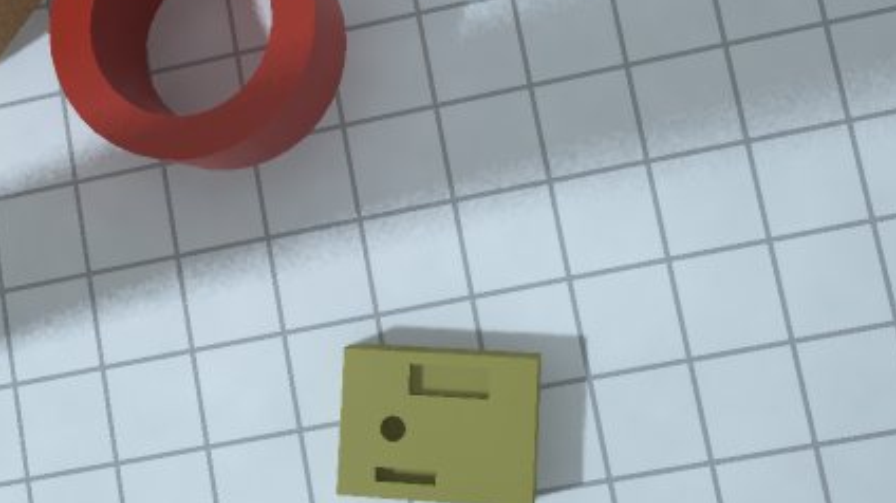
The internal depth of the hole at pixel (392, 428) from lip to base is 9 mm.
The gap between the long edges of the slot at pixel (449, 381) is 12 mm.
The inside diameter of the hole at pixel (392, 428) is 11 mm.
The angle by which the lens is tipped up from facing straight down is 9°.
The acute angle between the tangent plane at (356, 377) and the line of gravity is 90°.
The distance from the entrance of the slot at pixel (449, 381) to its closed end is 4 mm.
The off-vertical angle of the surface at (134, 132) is 90°.
